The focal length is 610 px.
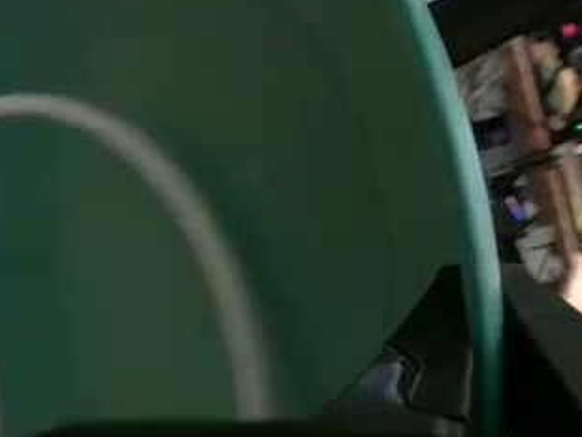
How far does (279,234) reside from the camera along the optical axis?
5.63 inches

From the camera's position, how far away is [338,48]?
0.396 ft

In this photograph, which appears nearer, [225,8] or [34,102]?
[225,8]

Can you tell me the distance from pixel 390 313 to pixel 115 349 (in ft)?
0.280

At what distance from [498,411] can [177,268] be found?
105mm

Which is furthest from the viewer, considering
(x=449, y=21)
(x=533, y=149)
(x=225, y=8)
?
(x=533, y=149)

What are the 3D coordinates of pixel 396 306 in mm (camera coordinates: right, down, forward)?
(21, 18, 121)

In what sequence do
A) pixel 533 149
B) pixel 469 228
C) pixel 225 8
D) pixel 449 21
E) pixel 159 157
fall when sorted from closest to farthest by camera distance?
pixel 469 228 < pixel 225 8 < pixel 159 157 < pixel 449 21 < pixel 533 149

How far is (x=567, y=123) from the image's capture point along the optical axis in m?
2.331

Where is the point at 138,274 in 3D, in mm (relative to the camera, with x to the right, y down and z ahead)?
(-39, 14, 171)

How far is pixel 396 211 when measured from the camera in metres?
0.118

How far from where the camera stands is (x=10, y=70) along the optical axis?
183 mm

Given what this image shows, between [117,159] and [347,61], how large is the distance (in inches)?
3.06

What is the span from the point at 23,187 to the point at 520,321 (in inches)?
6.07

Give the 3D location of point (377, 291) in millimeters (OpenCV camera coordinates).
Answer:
(18, 15, 125)

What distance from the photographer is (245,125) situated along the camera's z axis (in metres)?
0.145

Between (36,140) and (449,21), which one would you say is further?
(449,21)

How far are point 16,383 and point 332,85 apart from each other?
0.129 metres

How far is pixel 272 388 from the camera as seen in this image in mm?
147

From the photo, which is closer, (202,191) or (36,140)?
(202,191)

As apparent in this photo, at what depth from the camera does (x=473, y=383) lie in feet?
0.239

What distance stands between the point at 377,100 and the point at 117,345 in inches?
4.02

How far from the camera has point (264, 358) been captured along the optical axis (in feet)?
0.488
